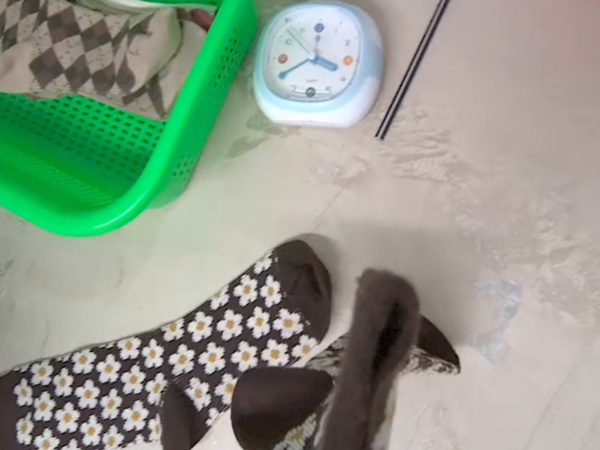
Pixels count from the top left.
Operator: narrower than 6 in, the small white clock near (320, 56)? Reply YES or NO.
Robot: YES
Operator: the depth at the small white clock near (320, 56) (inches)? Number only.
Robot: 16.5
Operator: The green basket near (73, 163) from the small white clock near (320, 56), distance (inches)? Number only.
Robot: 9.6
